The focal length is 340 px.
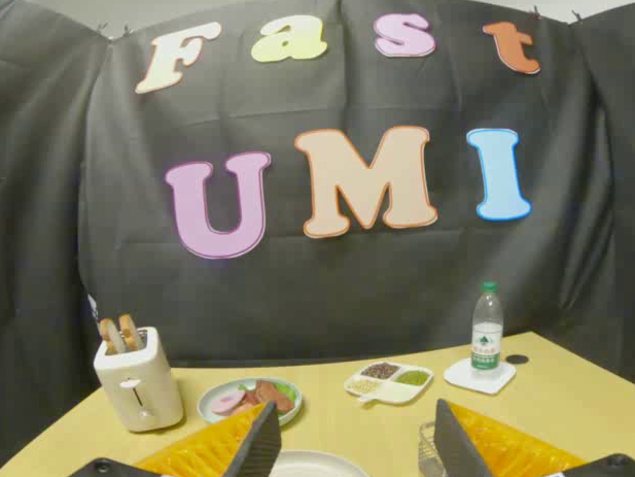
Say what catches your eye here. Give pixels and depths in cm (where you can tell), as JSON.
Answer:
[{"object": "water bottle", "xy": [487, 330]}, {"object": "white toaster", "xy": [139, 383], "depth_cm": 47.2}, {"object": "divided white dish", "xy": [389, 381], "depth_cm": 62.8}, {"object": "wire cutlery holder", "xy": [433, 471]}]

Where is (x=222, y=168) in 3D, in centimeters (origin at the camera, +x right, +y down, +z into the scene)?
(-26.2, -22.2, 88.8)

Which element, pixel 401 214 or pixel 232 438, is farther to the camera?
pixel 401 214

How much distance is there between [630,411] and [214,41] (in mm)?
1509

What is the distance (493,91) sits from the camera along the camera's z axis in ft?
2.721

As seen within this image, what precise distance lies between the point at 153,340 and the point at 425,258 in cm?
68.9

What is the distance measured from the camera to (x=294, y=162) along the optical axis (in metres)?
0.872

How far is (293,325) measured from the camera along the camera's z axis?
2.863ft

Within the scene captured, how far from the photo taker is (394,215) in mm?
853

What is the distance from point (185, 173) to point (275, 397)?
704 millimetres

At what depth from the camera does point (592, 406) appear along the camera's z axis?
0.360 meters

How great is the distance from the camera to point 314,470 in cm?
35.9

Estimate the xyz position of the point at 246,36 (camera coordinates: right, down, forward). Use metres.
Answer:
(-0.258, -0.754, 0.893)

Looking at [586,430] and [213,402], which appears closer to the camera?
[586,430]

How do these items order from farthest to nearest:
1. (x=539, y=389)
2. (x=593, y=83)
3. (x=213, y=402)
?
1. (x=593, y=83)
2. (x=213, y=402)
3. (x=539, y=389)

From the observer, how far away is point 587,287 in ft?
2.566

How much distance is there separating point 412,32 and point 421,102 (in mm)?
313

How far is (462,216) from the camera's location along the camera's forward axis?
2.757ft
